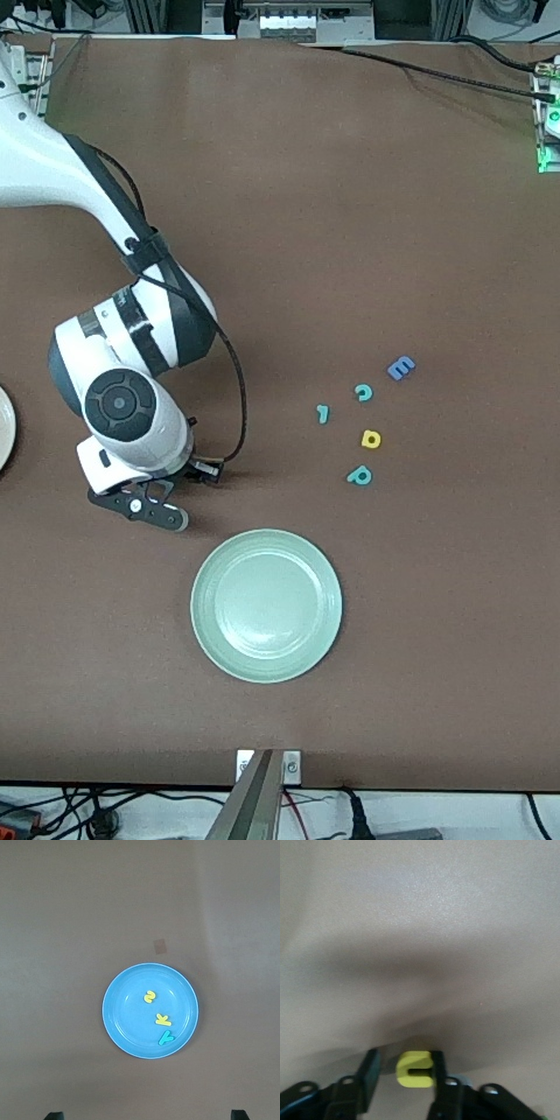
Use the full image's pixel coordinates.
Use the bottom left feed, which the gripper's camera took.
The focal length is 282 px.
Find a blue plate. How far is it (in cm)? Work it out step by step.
Position in the image: (122, 1023)
Edge pixels: (102, 1010), (198, 1010)
Apparent span = 198 - 102 = 96 px
True span ≈ 19.8 cm
Distance from the camera = focal length * true span / apparent span = 282 * 19.8 / 96 = 58.2 cm
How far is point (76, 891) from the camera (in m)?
0.589
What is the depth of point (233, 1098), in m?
0.607
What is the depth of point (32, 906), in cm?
59.5
